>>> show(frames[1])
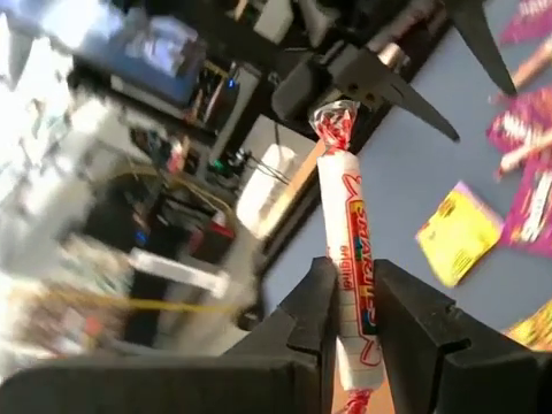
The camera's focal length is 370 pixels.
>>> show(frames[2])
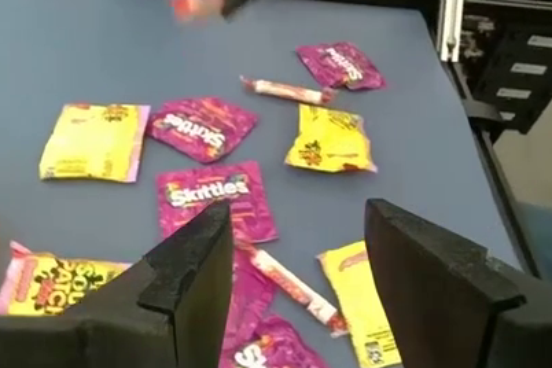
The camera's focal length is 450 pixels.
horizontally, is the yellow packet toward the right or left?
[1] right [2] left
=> [2] left
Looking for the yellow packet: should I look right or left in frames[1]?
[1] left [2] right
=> [2] right
